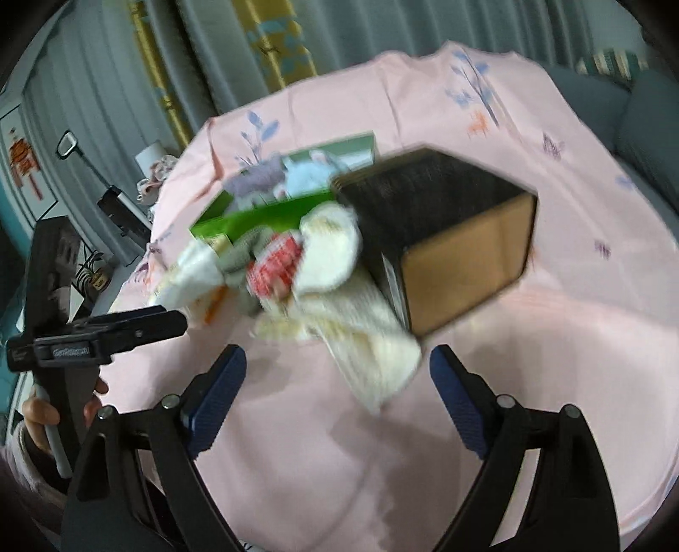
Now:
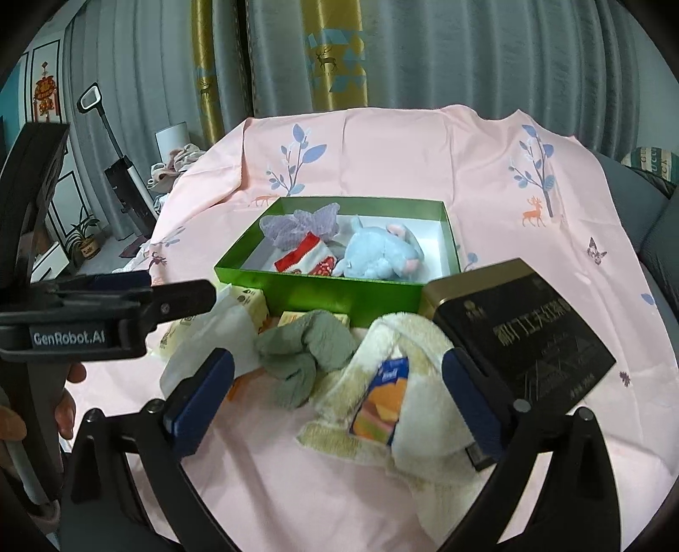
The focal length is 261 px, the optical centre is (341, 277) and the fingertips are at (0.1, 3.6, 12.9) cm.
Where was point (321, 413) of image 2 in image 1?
[268, 308]
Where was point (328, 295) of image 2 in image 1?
[273, 219]
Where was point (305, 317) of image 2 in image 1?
[249, 234]
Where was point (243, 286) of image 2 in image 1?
[211, 234]
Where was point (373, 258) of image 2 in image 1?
[304, 183]
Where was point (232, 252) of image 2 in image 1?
[204, 215]
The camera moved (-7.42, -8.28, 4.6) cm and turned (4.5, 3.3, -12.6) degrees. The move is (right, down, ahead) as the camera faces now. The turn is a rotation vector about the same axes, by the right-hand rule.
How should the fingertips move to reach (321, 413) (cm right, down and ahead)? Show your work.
In image 1: (268, 308)
Lens distortion: too large to triangulate
Depth ≈ 19.1 cm
Right of the camera ≈ -1.6 cm
Down from the camera ≈ 11.0 cm
Offset = (right, down, depth) - fingertips = (-1.6, 11.0, 19.1) - (0.1, 3.6, 12.9) = (-1.7, 7.4, 6.2) cm
If I closed now, would that point be between the fingertips? no
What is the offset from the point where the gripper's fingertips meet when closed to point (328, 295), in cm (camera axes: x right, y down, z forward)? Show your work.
In image 1: (273, 219)
Lens distortion: small
With the camera's turn undone = (273, 219) rotated by (-4.5, -3.3, 12.6) degrees = (270, 224)
Shift in y = 224 - 295 = -71 px
Pixels from centre = 224 - 277 = -53 px
Depth = (focal length * move down - pixels from centre * move ahead) / shift = (261 * (-8.28) - (-53) * 4.6) / (-71) = (-2161.08 - (-243.8)) / (-71) = -1917.28 / (-71) = 27.0 cm
Right of the camera = (x - centre x) * depth / focal length = (328 - 341) * 27.0 / 261 = -1.3 cm
Down from the camera = (y - centre y) * depth / focal length = (295 - 277) * 27.0 / 261 = 1.9 cm
Offset = (right, down, depth) - fingertips = (-1.3, 1.9, 27.0) - (0.1, 3.6, 12.9) = (-1.4, -1.7, 14.1) cm
If I closed now, would that point be between the fingertips? no
